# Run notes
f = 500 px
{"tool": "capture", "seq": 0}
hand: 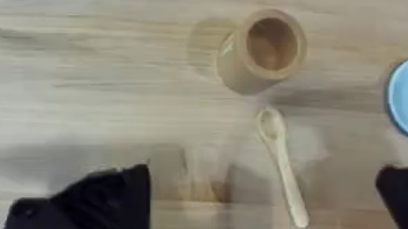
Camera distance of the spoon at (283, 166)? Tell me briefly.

The range from the camera to the spoon at (283, 166) is 456mm.

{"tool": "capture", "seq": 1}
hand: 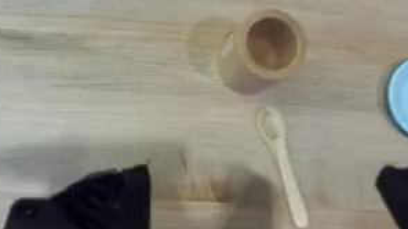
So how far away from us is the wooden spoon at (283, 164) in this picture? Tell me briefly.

In this image, the depth of the wooden spoon at (283, 164) is roughly 456mm.

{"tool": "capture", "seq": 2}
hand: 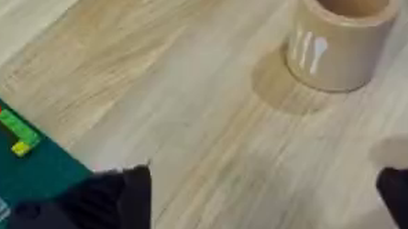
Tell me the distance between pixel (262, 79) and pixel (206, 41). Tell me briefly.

Pixel (262, 79) and pixel (206, 41) are 52mm apart.

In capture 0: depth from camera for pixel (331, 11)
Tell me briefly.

Pixel (331, 11) appears at a camera distance of 496mm.

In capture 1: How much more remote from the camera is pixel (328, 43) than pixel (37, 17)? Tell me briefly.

Relative to the camera, pixel (328, 43) is deeper than pixel (37, 17) by 66mm.

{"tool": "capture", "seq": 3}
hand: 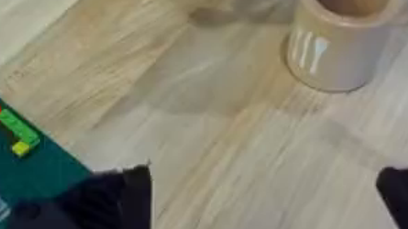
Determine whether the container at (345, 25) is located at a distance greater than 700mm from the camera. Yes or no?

No

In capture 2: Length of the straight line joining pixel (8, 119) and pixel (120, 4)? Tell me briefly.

Measured in 3D, the distance from pixel (8, 119) to pixel (120, 4) is 138mm.

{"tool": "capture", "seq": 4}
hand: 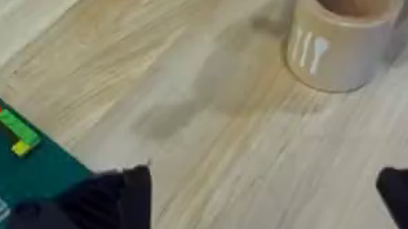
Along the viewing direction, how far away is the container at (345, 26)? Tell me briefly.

The container at (345, 26) sits 296mm from the camera.

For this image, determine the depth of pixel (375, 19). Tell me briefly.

The range from the camera to pixel (375, 19) is 298mm.

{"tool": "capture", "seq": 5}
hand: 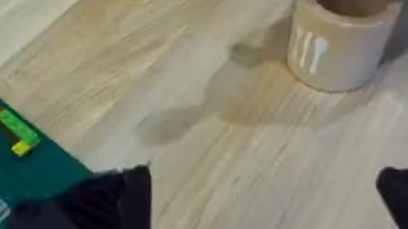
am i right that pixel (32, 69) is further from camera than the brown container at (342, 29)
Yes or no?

Yes

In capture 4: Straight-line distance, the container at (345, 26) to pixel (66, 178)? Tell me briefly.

The container at (345, 26) and pixel (66, 178) are 183mm apart.

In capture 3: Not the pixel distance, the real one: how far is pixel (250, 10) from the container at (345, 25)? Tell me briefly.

Between pixel (250, 10) and the container at (345, 25), the distance is 106mm.

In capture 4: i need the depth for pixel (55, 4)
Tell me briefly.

Pixel (55, 4) sits 391mm from the camera.

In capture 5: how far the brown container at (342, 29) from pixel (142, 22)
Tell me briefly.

As the crow flies, the brown container at (342, 29) to pixel (142, 22) is 150mm.

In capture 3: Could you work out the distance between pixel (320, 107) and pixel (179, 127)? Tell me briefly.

Straight-line distance, pixel (320, 107) to pixel (179, 127): 91mm.

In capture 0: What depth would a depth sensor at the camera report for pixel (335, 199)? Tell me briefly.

Relative to the camera, pixel (335, 199) sits at a depth of 466mm.

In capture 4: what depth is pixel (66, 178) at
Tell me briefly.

The distance between the lens and pixel (66, 178) is 291mm.

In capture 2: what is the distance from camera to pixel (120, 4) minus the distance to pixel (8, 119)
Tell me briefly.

The additional distance from the camera to pixel (120, 4), beyond pixel (8, 119), is 91mm.

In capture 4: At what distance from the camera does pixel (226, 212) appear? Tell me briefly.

Pixel (226, 212) lies at roughly 284mm from the camera.

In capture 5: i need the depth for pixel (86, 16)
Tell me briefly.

The distance between the lens and pixel (86, 16) is 384mm.

